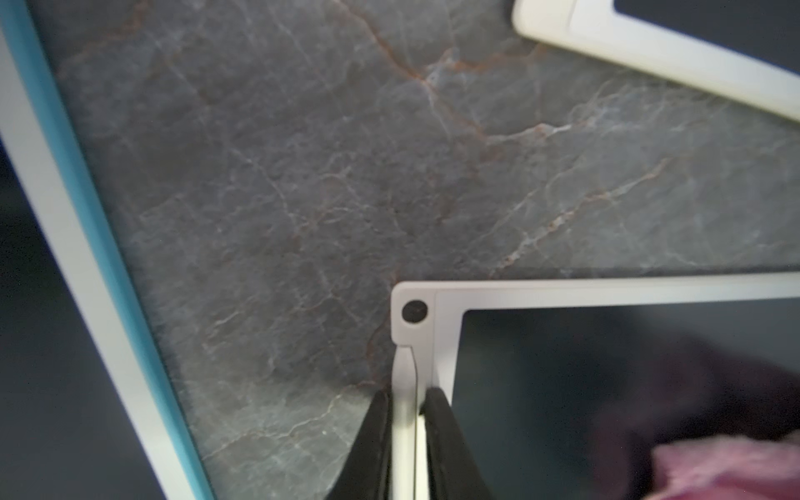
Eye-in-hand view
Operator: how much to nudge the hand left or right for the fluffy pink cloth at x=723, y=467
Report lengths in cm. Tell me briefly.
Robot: Looks like 12.7 cm right.
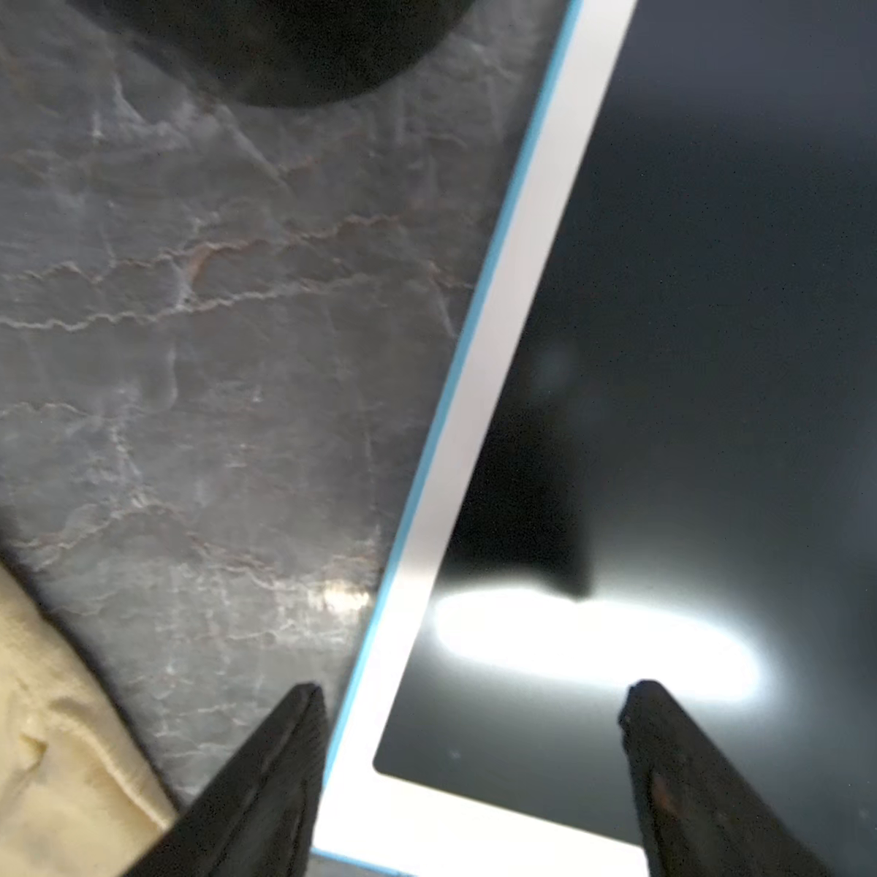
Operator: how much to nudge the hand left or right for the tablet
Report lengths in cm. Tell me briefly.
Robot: Looks like 7.3 cm right.
